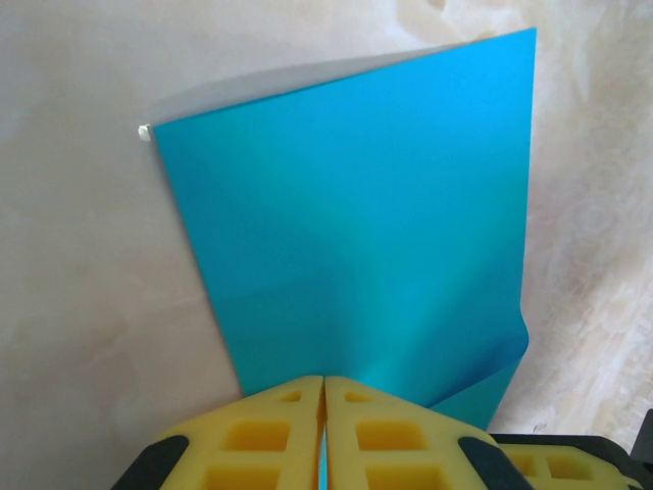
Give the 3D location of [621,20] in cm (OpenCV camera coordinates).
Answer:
(9.0, -6.7, 11.8)

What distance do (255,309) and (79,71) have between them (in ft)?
0.152

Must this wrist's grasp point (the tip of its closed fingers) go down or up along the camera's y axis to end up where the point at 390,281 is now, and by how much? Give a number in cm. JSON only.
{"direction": "up", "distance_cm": 2.7}

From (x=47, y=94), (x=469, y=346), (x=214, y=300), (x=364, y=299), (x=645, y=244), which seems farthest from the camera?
(x=645, y=244)

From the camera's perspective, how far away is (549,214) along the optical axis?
12.9 cm

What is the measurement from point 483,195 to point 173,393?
0.086 m

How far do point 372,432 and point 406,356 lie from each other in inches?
1.50

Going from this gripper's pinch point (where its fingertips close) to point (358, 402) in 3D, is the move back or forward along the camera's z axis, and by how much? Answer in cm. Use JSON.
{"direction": "back", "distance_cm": 1.8}

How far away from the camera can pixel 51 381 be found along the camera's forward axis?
61 mm

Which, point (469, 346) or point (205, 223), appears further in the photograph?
point (469, 346)

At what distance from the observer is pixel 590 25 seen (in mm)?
110

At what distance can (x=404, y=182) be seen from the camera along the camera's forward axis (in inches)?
3.43

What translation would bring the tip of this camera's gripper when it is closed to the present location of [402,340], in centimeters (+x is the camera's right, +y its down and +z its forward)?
(2.1, -1.0, 1.0)

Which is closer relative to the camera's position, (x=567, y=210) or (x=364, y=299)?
(x=364, y=299)

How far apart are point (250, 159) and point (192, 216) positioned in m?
0.013

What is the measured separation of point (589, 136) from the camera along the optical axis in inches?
5.04

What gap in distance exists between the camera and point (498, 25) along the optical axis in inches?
3.53

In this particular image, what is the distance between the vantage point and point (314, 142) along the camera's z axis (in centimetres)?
7.2

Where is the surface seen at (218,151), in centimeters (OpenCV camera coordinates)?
(-1.6, -1.5, 6.3)

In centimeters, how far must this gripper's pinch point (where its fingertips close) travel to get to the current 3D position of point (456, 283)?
4.7

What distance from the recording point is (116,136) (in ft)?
0.182

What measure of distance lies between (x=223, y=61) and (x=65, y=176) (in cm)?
2.8

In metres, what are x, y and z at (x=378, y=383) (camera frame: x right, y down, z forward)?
(0.015, 0.035, 0.104)

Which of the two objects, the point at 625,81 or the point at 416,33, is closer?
the point at 416,33

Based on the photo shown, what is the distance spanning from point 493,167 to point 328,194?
51mm

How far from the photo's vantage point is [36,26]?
4.7 centimetres

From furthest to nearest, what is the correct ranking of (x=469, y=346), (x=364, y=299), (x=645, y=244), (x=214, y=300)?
(x=645, y=244) → (x=469, y=346) → (x=364, y=299) → (x=214, y=300)
